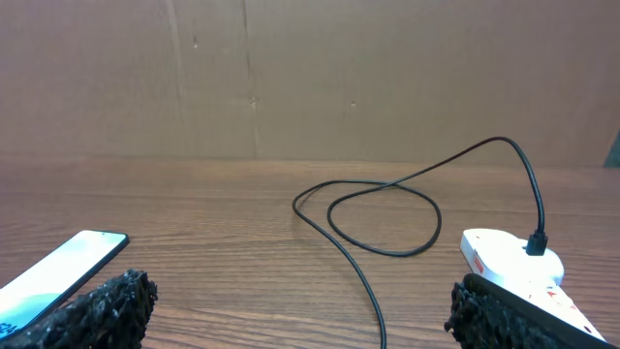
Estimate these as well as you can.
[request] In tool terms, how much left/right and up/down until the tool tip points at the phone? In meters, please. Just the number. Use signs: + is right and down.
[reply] [-0.283, 0.177]
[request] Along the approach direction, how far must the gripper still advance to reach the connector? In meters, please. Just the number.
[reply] 0.157
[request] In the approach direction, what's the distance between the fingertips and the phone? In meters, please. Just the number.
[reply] 0.168
